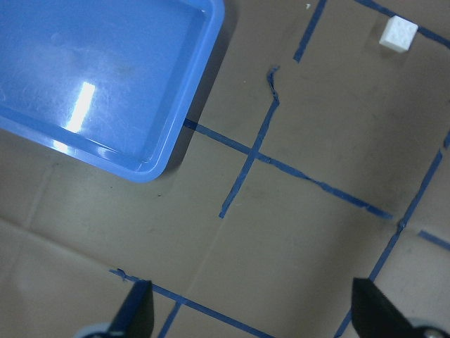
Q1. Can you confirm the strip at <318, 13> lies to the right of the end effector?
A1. Yep.

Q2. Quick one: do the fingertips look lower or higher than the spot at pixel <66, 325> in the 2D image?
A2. Higher.

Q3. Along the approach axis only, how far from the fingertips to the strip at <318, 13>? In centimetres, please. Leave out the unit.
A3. 29

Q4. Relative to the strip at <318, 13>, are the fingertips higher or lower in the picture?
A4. Lower.

